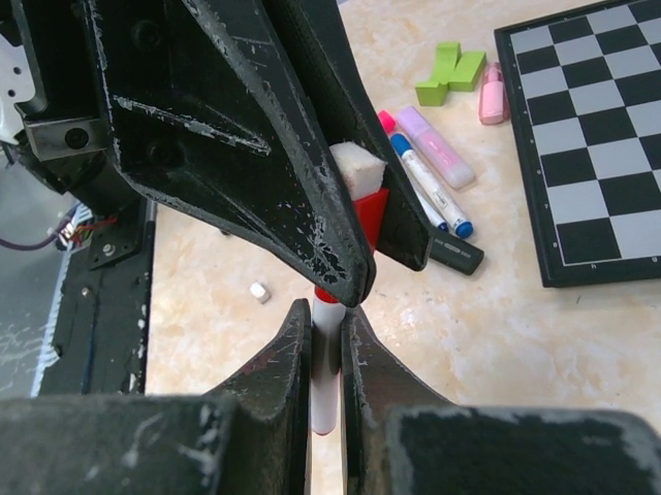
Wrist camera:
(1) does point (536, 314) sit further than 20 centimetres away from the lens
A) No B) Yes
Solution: B
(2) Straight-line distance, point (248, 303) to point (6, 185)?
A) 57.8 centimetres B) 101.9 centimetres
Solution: A
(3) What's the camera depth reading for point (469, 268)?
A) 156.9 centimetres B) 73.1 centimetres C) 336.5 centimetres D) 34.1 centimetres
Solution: D
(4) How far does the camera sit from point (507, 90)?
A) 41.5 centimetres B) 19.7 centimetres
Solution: A
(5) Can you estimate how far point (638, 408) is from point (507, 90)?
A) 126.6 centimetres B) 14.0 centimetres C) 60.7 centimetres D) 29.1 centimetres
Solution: D
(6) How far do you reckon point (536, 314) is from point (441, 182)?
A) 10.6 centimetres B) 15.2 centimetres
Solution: B
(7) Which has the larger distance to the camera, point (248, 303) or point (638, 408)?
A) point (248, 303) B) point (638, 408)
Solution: A
